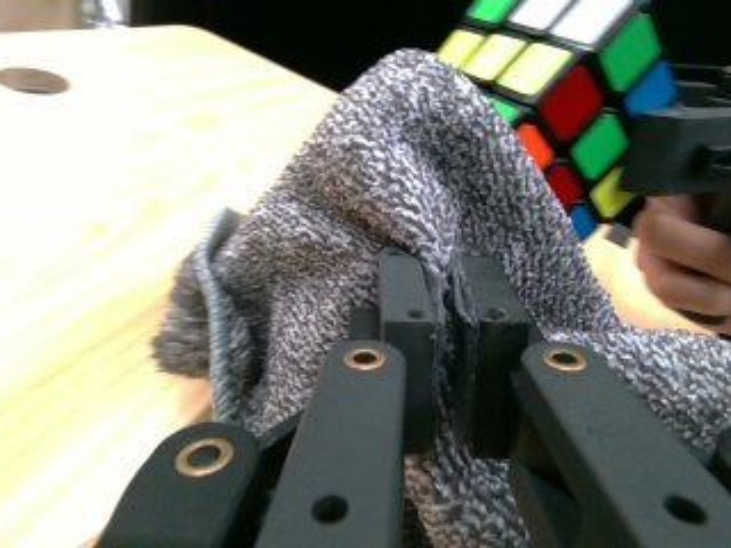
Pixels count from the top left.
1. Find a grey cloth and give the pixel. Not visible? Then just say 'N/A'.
(391, 206)
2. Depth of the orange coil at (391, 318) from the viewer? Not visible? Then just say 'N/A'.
N/A
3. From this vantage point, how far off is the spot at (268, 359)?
about 15 centimetres
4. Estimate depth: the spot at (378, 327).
about 9 centimetres
